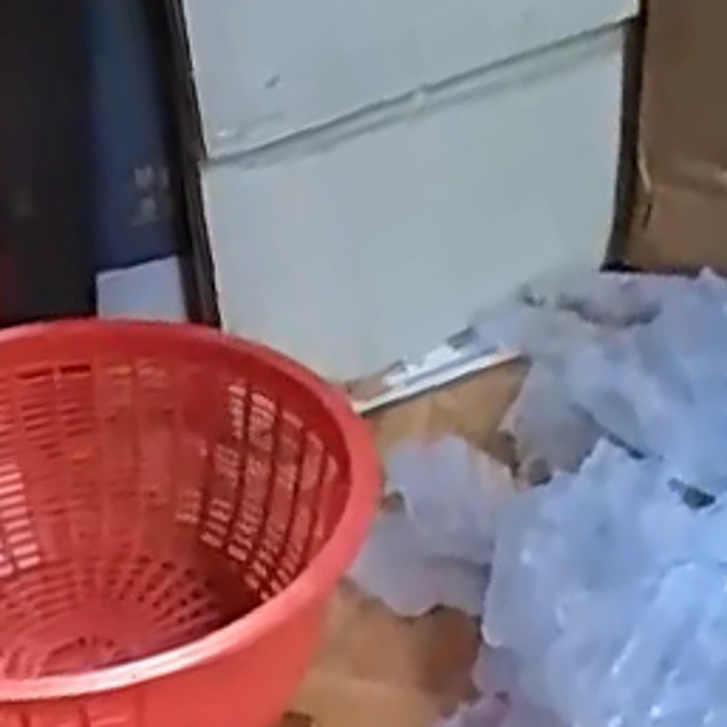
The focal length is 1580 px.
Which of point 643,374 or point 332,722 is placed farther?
point 643,374

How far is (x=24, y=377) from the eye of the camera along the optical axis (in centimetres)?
54.4

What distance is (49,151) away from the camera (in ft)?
2.036

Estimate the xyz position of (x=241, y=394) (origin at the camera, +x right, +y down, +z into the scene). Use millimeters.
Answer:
(-41, 10, 537)

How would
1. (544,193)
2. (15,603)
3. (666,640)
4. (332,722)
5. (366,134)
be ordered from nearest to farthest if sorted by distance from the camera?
(666,640) < (332,722) < (15,603) < (366,134) < (544,193)

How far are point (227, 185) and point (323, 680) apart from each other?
180mm

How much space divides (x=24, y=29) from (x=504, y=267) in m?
0.225

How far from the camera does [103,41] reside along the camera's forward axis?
0.561m

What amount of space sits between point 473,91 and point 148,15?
148 millimetres

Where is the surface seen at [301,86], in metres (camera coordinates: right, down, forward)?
(-0.023, -0.102, 0.577)

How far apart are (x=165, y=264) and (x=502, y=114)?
156mm

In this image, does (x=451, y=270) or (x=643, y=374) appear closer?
(x=643, y=374)

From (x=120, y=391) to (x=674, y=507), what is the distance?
192mm

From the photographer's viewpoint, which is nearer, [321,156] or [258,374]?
[258,374]

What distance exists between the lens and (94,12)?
552mm

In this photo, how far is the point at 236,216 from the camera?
1.906 ft

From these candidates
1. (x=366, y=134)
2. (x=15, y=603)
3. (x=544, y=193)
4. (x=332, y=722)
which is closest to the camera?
(x=332, y=722)

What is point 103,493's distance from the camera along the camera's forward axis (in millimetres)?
570

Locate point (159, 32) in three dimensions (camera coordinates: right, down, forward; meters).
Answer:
(-0.071, -0.115, 0.539)

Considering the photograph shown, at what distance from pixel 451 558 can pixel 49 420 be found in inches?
5.85

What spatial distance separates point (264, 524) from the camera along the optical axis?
1.787 ft

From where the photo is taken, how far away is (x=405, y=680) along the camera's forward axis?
513 millimetres

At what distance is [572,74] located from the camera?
2.138 feet
